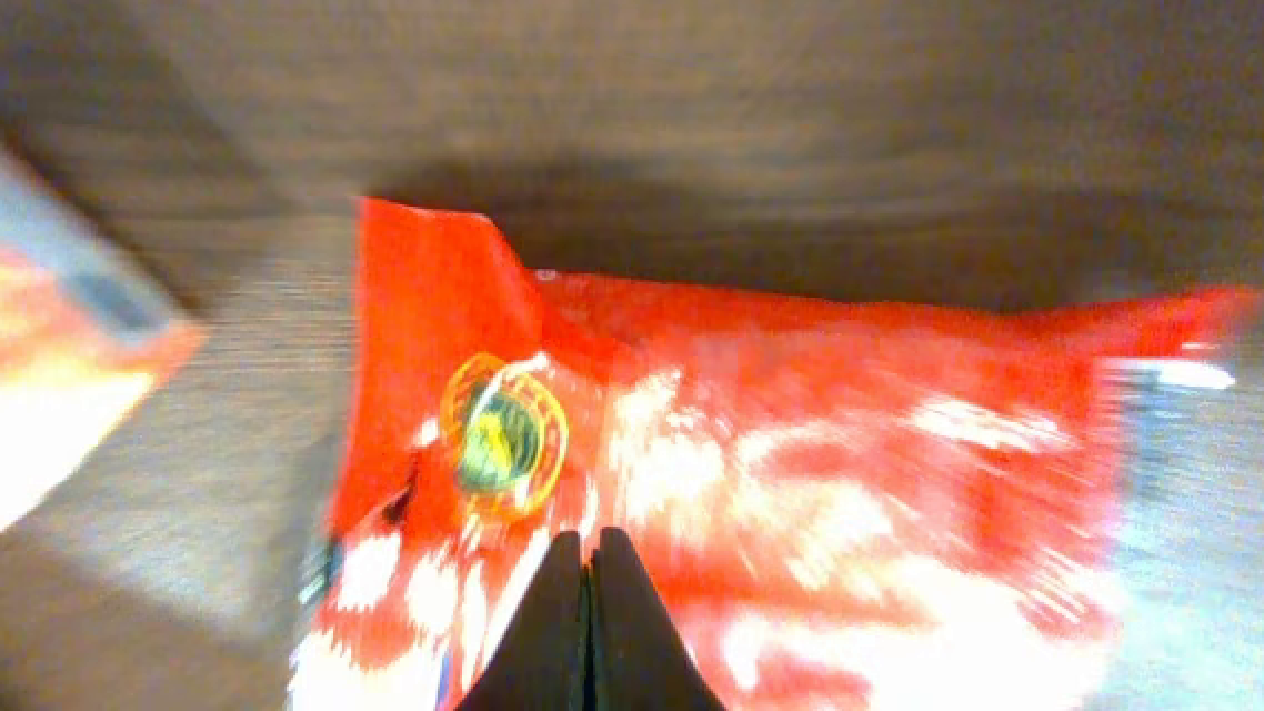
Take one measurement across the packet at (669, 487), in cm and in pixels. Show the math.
Physical size: about 15.0 cm
Opposite edges: (346, 455), (1111, 533)
Size in pixels = sqrt((1111 - 346)^2 + (533 - 455)^2) = 769 px
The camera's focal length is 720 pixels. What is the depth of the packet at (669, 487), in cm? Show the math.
Distance = focal length * physical size / size in pixels = 720 * 15.0 / 769 = 14.0 cm
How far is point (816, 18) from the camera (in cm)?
11.4
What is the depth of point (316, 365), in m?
0.12
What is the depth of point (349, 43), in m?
0.11
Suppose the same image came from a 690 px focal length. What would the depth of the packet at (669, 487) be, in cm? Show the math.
Distance = focal length * physical size / size in pixels = 690 * 15.0 / 769 = 13.5 cm
